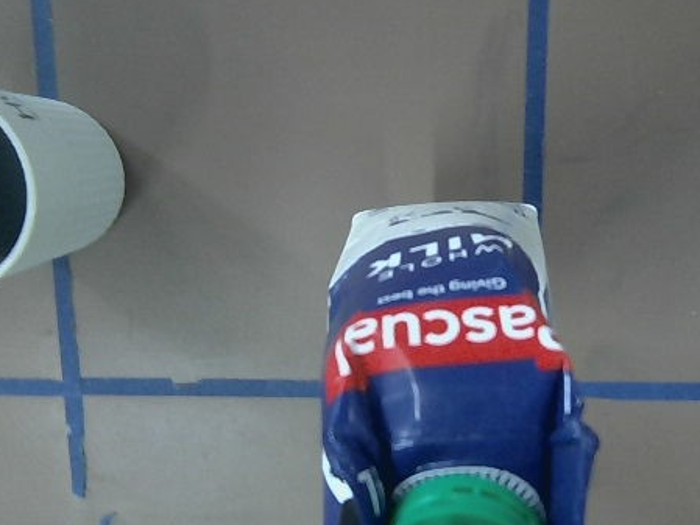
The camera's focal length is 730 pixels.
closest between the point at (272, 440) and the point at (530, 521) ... the point at (530, 521)
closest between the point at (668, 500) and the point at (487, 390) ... the point at (487, 390)
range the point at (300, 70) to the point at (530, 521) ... 282 mm
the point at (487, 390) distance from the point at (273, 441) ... 282 mm
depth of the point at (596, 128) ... 351 mm
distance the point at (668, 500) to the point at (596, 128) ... 203 mm
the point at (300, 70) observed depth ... 362 mm
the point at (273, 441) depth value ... 396 mm
